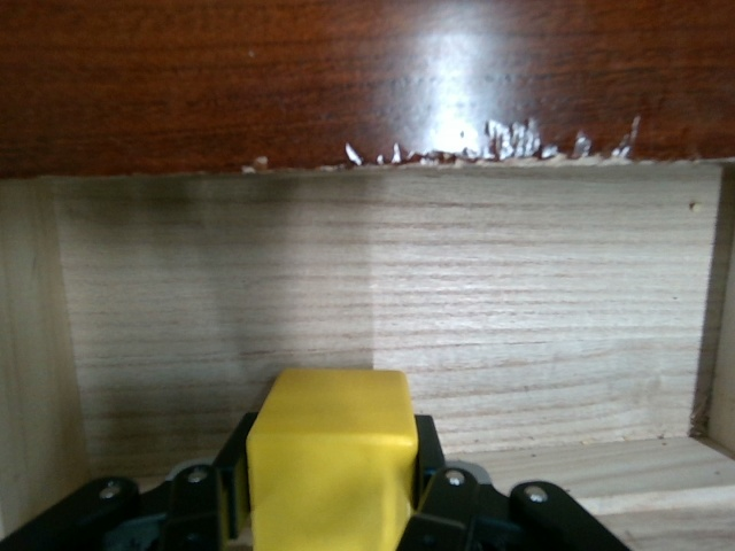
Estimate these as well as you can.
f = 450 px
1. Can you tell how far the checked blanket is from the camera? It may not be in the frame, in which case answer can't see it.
can't see it
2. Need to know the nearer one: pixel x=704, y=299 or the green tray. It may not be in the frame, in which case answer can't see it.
can't see it
3. Point to the block, then give the depth in m. It may not be in the frame, in which case answer can't see it.
x=333, y=459, 0.126 metres
4. How far into the scene is pixel x=12, y=411, counting from the camera?
The range from the camera to pixel x=12, y=411 is 0.152 metres.
